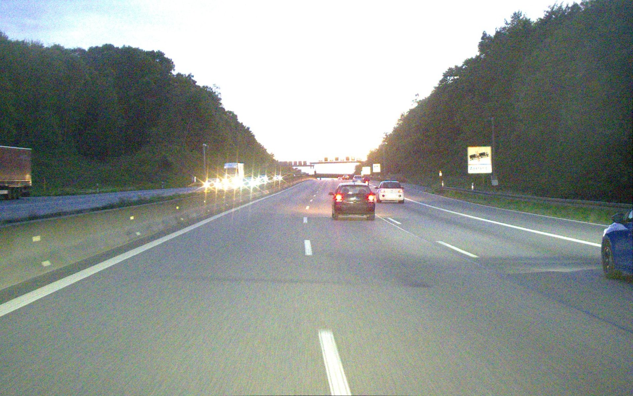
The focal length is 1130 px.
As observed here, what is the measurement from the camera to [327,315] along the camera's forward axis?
1302 centimetres

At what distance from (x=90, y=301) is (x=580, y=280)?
26.9ft

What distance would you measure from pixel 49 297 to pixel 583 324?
6696 mm

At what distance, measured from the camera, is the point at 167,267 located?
19.7 meters

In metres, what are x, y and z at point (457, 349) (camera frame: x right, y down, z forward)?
(1.32, 1.42, 10.38)

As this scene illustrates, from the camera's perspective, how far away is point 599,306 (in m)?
14.3

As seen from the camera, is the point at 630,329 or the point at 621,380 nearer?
the point at 621,380

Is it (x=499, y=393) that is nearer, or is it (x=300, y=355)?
(x=499, y=393)

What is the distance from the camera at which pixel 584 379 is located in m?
8.85

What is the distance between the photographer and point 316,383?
28.3 feet

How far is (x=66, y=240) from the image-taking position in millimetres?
19615

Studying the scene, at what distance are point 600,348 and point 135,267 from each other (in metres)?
10.6

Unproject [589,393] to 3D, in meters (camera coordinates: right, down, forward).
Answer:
(2.03, 1.46, 8.33)

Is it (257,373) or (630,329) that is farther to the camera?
(630,329)

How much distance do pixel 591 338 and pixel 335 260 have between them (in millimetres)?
10780

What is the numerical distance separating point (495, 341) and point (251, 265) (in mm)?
9444

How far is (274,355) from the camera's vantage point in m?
9.95

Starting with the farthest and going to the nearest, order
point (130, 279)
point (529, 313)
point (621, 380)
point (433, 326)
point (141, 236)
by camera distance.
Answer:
point (141, 236)
point (130, 279)
point (529, 313)
point (433, 326)
point (621, 380)

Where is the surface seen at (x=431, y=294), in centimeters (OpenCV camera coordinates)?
(162, 137, 1558)

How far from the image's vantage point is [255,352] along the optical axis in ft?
33.0

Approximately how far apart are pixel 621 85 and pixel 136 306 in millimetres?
64357

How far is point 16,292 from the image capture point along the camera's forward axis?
14.9 m

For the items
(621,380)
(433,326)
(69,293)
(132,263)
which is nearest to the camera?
(621,380)
